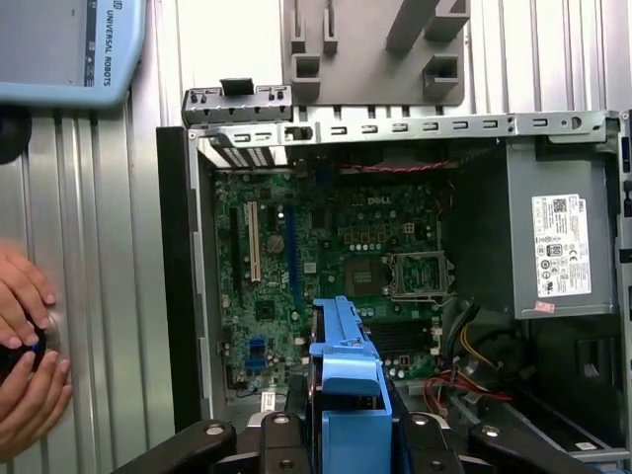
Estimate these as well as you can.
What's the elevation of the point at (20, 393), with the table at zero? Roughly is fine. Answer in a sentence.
Its height is 5 cm.
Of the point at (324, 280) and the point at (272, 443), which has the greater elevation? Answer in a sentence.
It's the point at (272, 443).
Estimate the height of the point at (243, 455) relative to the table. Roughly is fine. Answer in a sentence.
It's 35 cm up.
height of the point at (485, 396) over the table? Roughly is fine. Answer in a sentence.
Its height is 6 cm.
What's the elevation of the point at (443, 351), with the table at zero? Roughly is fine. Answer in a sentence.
Its height is 2 cm.
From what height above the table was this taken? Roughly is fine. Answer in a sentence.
The camera is at 45 cm.
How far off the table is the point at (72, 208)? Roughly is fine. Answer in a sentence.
Its height is 0 cm.
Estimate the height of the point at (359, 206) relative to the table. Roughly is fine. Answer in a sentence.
It's 2 cm up.
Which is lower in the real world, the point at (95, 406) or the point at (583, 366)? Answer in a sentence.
The point at (95, 406) is lower.
